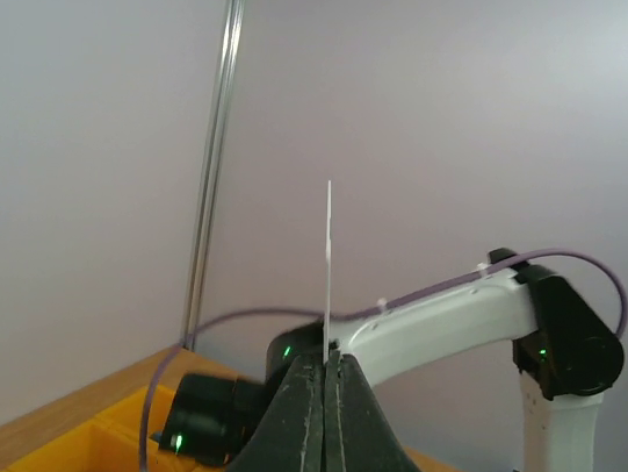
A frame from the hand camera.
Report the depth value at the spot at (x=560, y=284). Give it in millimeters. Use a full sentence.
The spot at (x=560, y=284) is at a depth of 365 millimeters.
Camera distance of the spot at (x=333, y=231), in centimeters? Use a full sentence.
The estimated depth of the spot at (x=333, y=231) from the camera is 89.9 centimeters.
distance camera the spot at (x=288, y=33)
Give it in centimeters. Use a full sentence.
The z-distance from the camera to the spot at (x=288, y=33) is 88.6 centimeters.
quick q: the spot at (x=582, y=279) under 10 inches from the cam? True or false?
False.
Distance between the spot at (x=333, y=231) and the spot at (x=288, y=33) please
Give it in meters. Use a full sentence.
The 3D distance between the spot at (x=333, y=231) and the spot at (x=288, y=33) comes to 0.404 meters.
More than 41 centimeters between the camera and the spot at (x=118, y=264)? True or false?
True.
